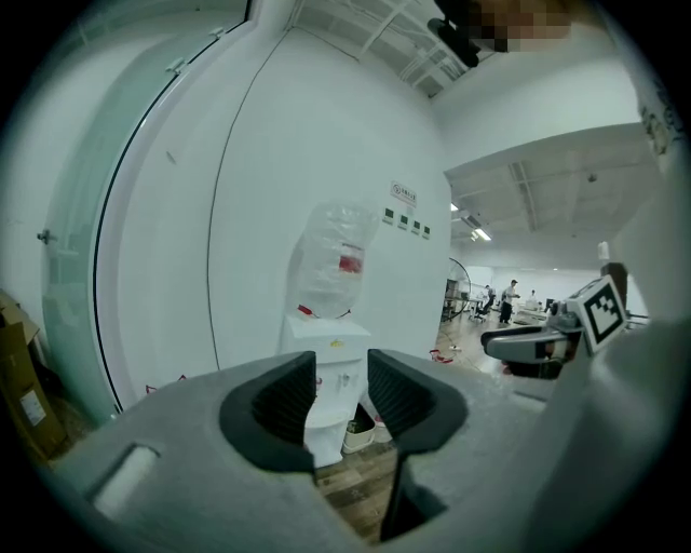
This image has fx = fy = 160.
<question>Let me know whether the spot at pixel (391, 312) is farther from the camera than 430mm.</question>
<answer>yes</answer>
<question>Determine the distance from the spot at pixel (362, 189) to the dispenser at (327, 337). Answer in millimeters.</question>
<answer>~798mm</answer>
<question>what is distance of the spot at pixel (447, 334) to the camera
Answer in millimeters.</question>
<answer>~3245mm</answer>
